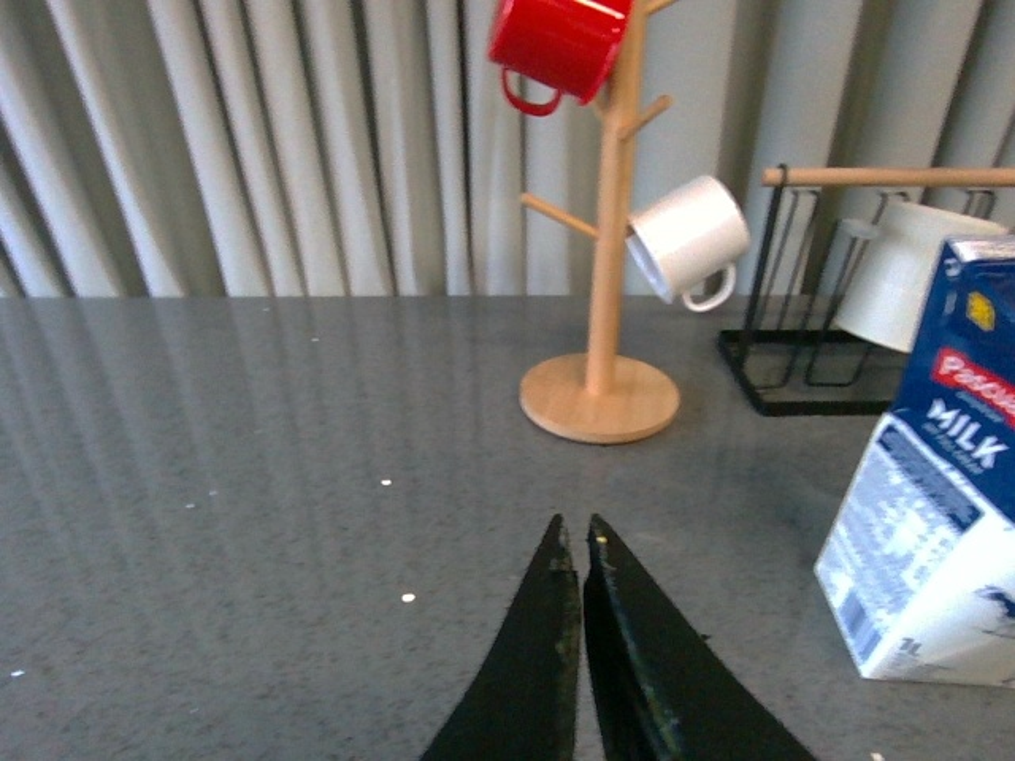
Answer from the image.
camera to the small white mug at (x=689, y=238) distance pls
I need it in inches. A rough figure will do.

17 in

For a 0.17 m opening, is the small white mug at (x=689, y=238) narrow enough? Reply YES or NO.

YES

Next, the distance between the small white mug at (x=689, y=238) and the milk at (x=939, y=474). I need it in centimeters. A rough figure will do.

22 cm

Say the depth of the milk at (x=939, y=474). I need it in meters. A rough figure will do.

0.27 m

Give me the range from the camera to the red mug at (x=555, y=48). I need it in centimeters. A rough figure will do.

35 cm

